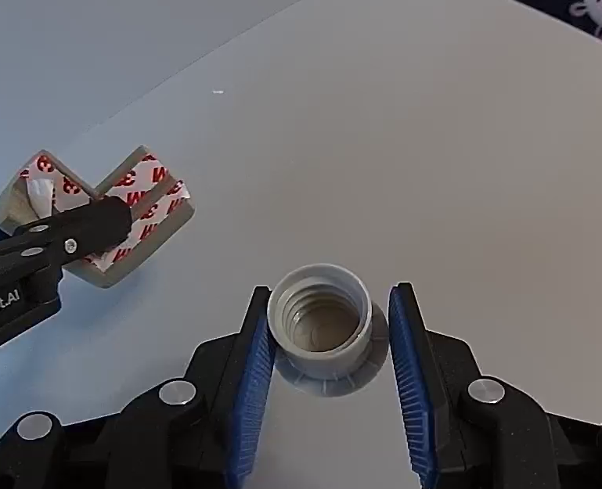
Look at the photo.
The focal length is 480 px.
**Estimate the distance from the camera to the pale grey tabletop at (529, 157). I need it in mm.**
around 229 millimeters

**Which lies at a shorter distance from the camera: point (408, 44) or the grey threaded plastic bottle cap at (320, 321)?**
the grey threaded plastic bottle cap at (320, 321)

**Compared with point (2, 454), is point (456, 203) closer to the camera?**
no

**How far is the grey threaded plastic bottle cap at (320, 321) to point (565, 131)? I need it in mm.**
around 192 millimeters

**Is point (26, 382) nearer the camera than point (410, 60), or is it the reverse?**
point (26, 382)

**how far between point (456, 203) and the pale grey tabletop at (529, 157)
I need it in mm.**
around 49 millimeters

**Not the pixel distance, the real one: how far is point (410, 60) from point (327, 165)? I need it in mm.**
around 101 millimeters

